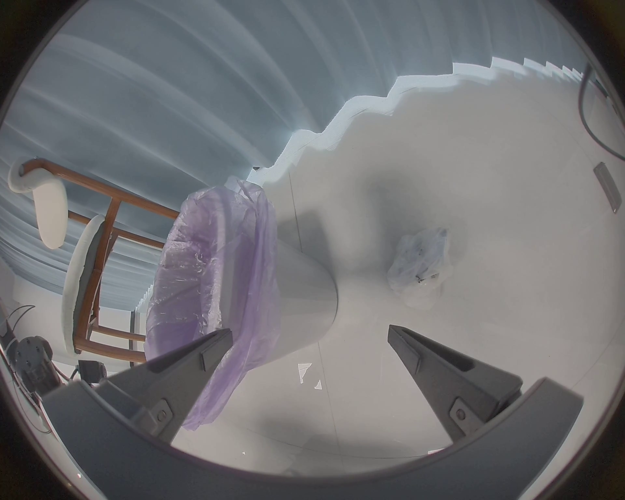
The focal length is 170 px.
<question>Out of pixel 347,191 and pixel 305,366, which one is the farther away?</question>
<answer>Pixel 347,191</answer>
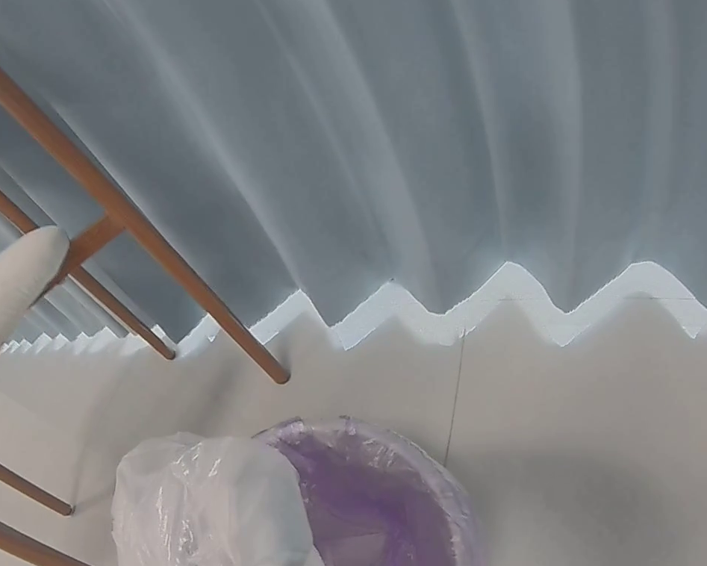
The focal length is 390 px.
<question>Out of pixel 233,369 and pixel 493,467, which one is the farther away?</question>
<answer>Pixel 233,369</answer>
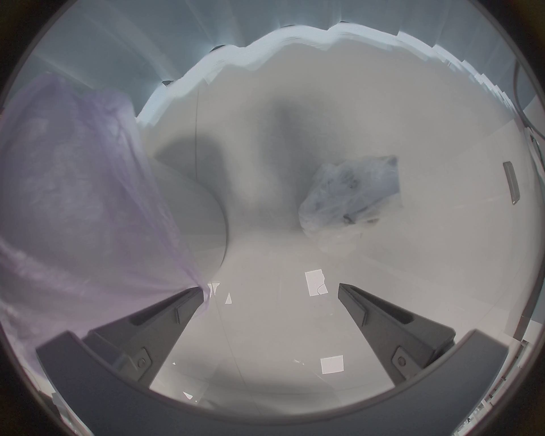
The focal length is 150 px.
<question>Out of pixel 366,144 and pixel 217,168, which one is the farther away?</question>
<answer>Pixel 217,168</answer>
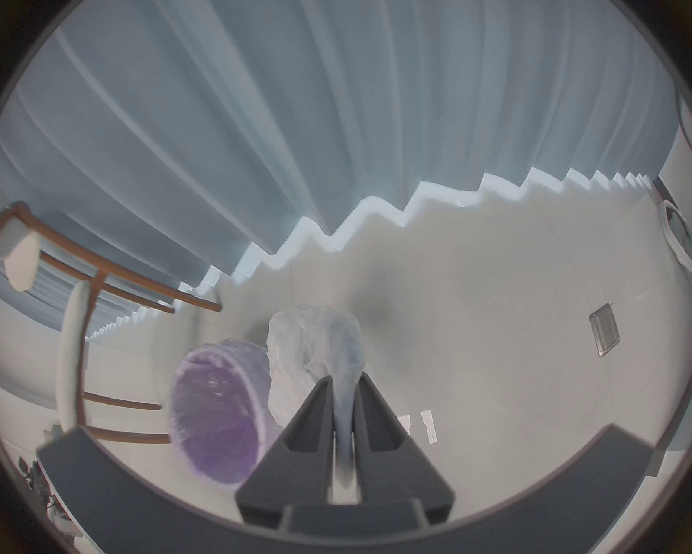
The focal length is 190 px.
<question>Out of pixel 301,230 and pixel 443,393, which one is the farther away?</question>
<answer>Pixel 301,230</answer>
